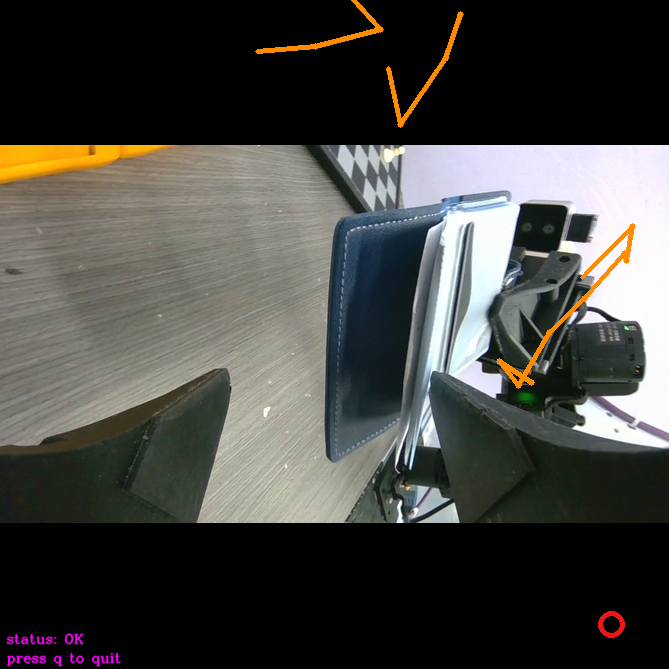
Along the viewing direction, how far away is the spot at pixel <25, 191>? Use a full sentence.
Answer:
Judging by eye, the spot at pixel <25, 191> is 178 mm from the camera.
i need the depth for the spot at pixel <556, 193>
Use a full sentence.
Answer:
In camera coordinates, the spot at pixel <556, 193> has a depth of 594 mm.
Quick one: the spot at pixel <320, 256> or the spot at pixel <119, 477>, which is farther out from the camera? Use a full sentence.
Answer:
Between the spot at pixel <119, 477> and the spot at pixel <320, 256>, the more distant from the lens is the spot at pixel <320, 256>.
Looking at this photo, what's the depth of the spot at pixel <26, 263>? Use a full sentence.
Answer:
The range from the camera to the spot at pixel <26, 263> is 176 mm.
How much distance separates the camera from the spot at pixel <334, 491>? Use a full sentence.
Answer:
The z-distance from the camera to the spot at pixel <334, 491> is 404 mm.
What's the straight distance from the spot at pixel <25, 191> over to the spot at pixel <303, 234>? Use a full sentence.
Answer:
The 3D distance between the spot at pixel <25, 191> and the spot at pixel <303, 234> comes to 250 mm.
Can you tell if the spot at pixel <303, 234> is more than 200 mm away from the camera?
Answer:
yes
